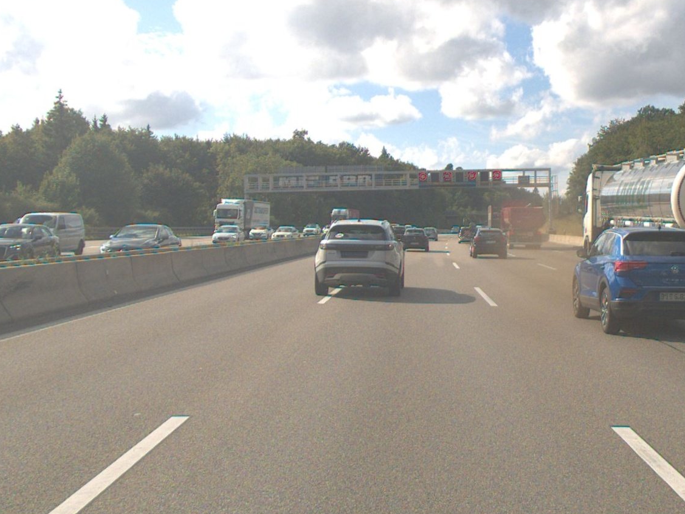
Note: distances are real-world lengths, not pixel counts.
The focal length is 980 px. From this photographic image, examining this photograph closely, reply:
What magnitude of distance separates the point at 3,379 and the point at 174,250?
21.1 m

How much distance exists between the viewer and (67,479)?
242 inches

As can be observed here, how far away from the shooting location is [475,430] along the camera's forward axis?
7.46 m

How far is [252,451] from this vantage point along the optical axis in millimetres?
6803

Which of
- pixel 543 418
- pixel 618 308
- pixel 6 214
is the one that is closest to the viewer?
pixel 543 418

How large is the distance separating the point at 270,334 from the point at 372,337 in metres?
1.46

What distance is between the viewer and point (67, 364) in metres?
11.0

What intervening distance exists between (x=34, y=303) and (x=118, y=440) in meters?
10.1

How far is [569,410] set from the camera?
27.0 ft

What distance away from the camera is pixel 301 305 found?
1905 cm

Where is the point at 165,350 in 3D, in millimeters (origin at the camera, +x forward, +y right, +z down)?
(12408, -2167, 1087)

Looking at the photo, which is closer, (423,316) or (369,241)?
(423,316)

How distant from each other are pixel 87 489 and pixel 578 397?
4704mm

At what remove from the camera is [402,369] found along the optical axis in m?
10.6

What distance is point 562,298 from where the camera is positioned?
21036 millimetres

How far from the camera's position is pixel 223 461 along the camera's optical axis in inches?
260

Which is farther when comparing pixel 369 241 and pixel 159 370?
pixel 369 241

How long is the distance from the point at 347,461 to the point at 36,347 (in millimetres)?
7183

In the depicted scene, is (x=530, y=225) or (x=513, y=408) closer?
(x=513, y=408)

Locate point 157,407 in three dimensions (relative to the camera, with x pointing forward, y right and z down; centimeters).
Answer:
(853, -156, 121)

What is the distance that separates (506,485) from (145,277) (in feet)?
60.5

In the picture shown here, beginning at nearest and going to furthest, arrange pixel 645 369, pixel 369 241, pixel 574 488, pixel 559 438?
pixel 574 488, pixel 559 438, pixel 645 369, pixel 369 241

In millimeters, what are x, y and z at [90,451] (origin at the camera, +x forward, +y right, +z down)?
(6938, -1711, 1261)
